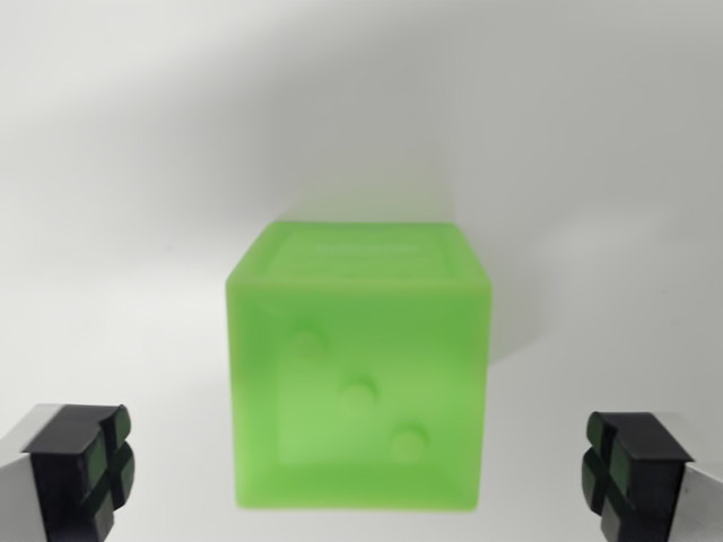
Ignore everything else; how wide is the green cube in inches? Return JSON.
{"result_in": 2.0}
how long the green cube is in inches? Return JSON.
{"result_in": 2.8}
